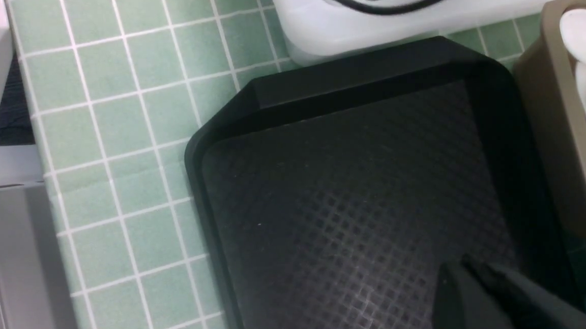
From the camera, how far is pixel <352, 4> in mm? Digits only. 273
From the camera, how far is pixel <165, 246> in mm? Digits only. 375
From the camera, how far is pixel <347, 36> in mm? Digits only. 267
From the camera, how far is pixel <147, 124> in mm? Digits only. 385
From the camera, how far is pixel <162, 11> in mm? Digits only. 398
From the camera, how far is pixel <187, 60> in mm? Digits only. 397
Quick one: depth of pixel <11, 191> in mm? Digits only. 642
